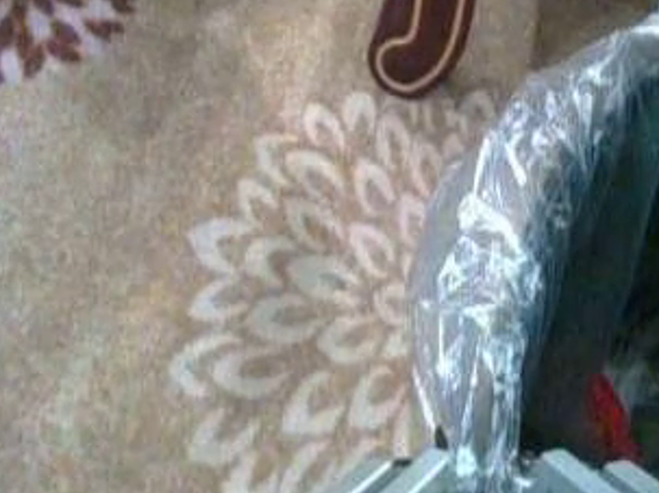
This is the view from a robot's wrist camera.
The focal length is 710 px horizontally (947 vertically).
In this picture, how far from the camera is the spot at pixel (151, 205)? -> I'd estimate 66.5 centimetres.
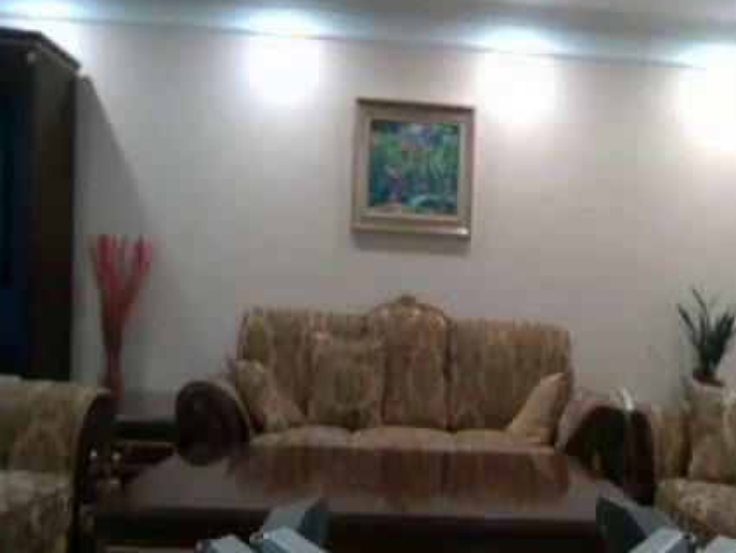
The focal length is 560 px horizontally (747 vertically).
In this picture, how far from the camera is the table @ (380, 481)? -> I'd estimate 195.7 centimetres.
